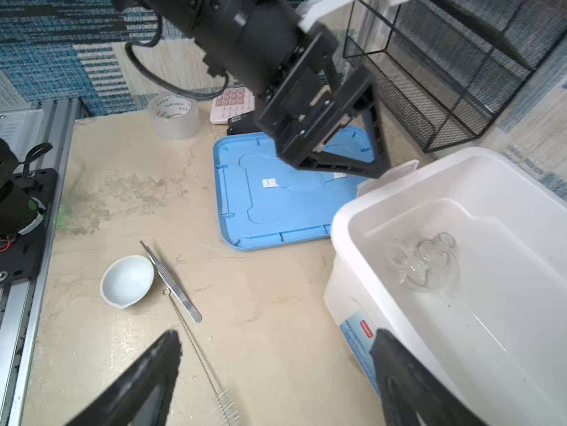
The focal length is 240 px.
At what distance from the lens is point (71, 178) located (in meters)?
0.420

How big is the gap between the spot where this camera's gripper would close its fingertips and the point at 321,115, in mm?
114

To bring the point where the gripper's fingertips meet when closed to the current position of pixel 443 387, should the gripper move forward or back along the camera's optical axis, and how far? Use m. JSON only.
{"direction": "back", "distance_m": 0.027}

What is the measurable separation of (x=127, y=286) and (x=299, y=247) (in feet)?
0.833

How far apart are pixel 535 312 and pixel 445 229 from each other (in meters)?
0.124

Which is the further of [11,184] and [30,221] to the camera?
[30,221]

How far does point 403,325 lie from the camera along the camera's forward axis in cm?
17.1

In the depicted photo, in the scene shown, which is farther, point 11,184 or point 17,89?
point 17,89

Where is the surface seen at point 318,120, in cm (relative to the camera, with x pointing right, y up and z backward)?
(2.0, 5.0, -13.9)

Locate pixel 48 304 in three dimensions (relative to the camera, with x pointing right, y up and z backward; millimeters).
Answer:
(-309, -113, -307)

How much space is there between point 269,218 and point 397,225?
0.637ft

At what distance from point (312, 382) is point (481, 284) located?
25.9 centimetres

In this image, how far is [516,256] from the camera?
0.956 ft

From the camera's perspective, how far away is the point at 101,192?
1.345 feet

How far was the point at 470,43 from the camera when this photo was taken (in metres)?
0.447

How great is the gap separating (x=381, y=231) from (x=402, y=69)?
1.520 ft

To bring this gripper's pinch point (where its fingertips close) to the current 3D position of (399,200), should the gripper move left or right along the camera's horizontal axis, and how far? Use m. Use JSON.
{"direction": "right", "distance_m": 0.124}

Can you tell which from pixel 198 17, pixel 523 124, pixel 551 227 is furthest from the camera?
pixel 523 124

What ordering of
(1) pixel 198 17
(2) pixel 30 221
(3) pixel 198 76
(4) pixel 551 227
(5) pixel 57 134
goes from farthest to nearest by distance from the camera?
(3) pixel 198 76 > (5) pixel 57 134 > (2) pixel 30 221 > (4) pixel 551 227 > (1) pixel 198 17

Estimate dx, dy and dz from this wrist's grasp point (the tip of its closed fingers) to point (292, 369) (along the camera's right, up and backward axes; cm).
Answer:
(1.5, -13.0, -20.2)

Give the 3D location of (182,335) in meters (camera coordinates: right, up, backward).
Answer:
(-0.129, -0.146, -0.305)

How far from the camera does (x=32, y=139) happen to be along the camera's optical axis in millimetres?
459

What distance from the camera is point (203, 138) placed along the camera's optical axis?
506 mm

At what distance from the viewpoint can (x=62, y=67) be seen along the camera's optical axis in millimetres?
493

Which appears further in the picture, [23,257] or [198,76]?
[198,76]

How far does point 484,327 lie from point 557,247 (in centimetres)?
14.2

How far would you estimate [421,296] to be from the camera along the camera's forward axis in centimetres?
36.1
